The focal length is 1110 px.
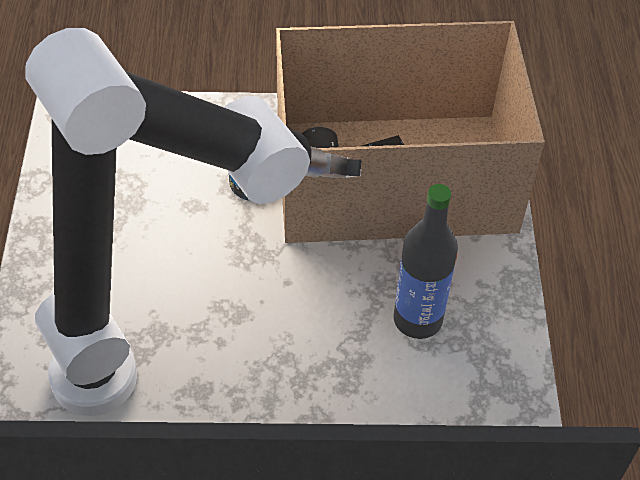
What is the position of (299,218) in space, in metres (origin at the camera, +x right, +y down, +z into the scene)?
(-0.032, -0.033, 1.721)

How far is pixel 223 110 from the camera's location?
1325 millimetres

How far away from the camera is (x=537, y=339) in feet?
5.484

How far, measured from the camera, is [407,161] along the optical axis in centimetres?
162.9

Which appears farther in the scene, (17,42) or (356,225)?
(17,42)

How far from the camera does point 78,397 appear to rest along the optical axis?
1.556 metres

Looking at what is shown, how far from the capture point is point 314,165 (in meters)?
1.485

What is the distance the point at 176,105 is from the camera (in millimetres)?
1252

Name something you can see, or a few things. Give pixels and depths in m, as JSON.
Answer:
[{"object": "bottle", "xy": [426, 269], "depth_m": 1.524}]

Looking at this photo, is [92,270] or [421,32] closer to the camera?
[92,270]

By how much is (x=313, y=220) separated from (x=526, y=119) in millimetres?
363

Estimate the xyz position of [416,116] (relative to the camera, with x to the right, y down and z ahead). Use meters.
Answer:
(0.168, -0.215, 1.928)

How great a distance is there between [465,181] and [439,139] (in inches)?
9.68

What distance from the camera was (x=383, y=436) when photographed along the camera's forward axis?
124.9 centimetres

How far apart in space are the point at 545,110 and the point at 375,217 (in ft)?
4.444

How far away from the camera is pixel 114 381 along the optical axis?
5.159 ft

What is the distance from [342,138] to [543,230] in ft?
3.150

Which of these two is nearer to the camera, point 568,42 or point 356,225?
point 356,225
